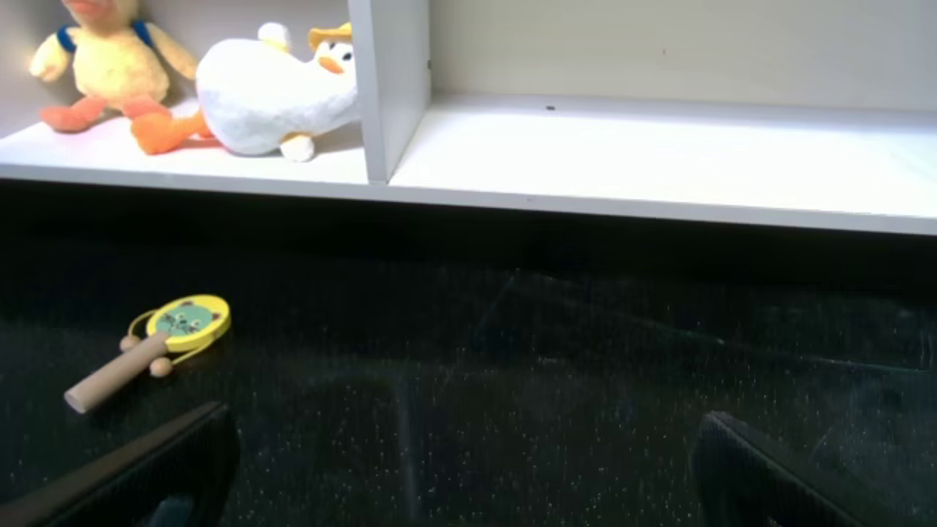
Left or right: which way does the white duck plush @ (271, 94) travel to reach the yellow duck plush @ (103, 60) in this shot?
Left.
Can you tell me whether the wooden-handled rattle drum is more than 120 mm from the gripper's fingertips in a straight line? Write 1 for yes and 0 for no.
1
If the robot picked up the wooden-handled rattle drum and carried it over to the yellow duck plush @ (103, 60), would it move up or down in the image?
Up.
